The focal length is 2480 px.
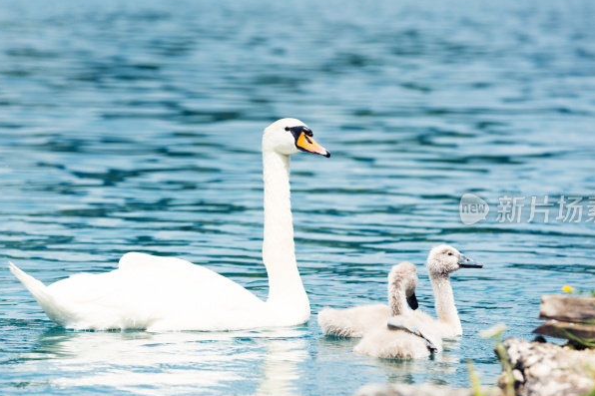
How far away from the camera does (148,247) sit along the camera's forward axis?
28.6m

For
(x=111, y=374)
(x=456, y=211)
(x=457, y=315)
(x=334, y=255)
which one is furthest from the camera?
(x=456, y=211)

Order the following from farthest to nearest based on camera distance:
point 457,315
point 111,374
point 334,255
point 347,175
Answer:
point 347,175, point 334,255, point 457,315, point 111,374

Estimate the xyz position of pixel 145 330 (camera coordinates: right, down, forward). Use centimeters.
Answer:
(-129, 112, 2100)

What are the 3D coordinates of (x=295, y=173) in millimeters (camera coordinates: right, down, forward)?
(-41, -409, 40690)

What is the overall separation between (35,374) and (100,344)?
6.36 feet

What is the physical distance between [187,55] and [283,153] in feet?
177

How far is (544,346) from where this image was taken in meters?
16.5

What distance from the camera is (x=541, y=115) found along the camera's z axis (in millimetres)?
51573

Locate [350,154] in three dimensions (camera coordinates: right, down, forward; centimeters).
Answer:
(92, -76, 4295)

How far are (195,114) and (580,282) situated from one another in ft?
90.2

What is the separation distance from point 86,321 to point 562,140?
82.7 feet

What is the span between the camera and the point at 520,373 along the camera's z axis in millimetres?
16286

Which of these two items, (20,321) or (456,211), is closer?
(20,321)

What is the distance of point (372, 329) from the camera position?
20297 mm

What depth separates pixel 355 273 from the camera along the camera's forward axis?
85.7 feet

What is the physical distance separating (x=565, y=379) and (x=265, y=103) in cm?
4009

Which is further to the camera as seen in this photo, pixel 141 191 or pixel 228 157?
pixel 228 157

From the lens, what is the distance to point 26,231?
29931 millimetres

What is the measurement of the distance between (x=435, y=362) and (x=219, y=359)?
1.73 m

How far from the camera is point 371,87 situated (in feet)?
205

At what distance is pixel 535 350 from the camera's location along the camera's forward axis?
16256mm

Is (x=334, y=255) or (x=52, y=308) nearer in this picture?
(x=52, y=308)
